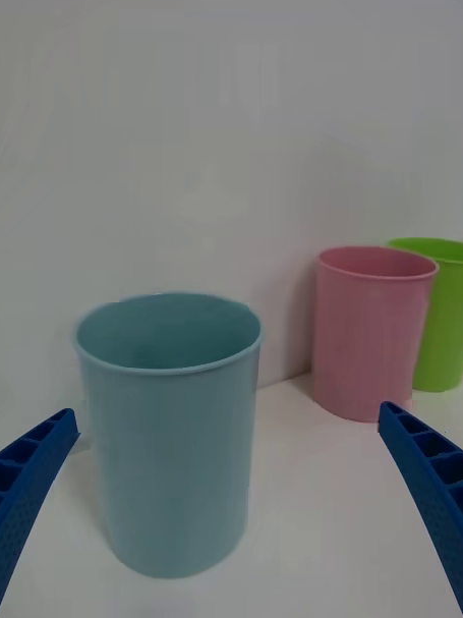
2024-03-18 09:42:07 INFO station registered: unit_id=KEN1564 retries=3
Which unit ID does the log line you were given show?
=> The unit ID is KEN1564.
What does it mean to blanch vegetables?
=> Boiling them briefly, then cooling them in ice water.
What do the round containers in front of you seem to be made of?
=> They seem to be made of smooth plastic.
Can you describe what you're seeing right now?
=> Three open round containers, one light blue, one pink and one green, stand on a white surface by a pale wall, with blue gripper fingers at the left and right edges.
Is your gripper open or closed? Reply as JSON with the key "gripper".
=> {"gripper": "open"}
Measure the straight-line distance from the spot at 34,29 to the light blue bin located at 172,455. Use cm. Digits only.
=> 40.3
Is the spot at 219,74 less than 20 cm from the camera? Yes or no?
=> no
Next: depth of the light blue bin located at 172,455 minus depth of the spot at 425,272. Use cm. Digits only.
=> -24.5
